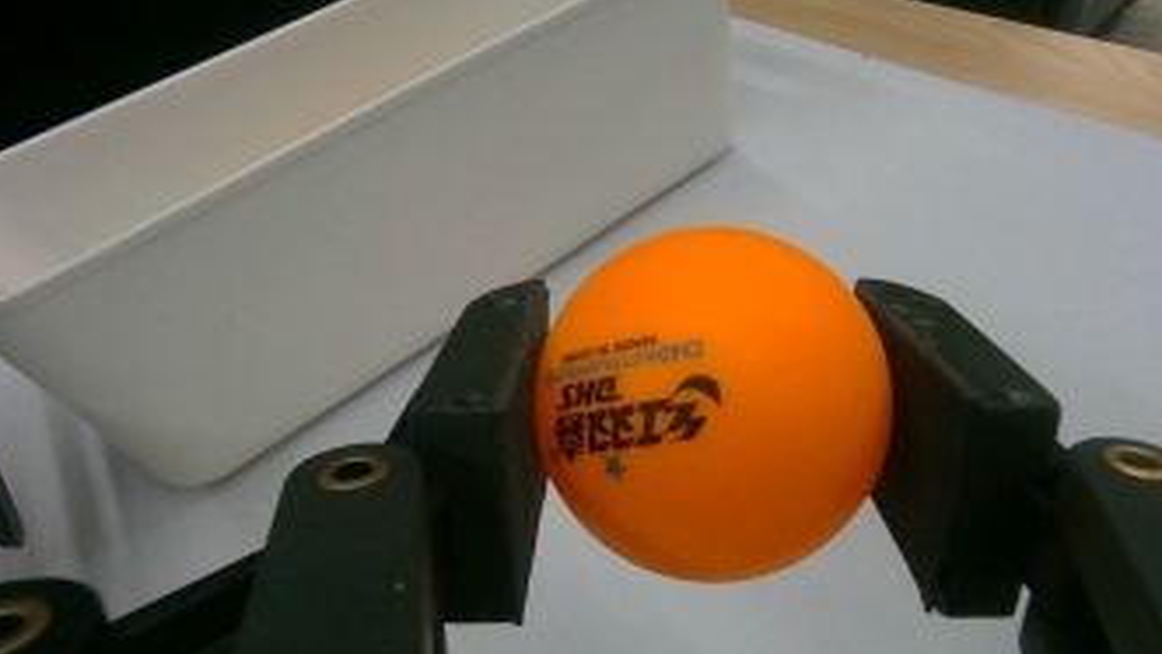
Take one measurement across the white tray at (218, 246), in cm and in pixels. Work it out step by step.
Real span ≈ 25.7 cm
Edges: (9, 360), (725, 40)
Apparent span = sqrt((725 - 9)^2 + (360 - 40)^2) = 784 px
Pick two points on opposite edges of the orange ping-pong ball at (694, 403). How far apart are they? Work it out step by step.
Real span ≈ 4.0 cm
Edges: (537, 403), (890, 403)
Apparent span = 890 - 537 = 353 px
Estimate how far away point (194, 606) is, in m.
0.067
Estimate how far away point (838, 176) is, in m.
0.320
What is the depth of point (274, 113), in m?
0.294
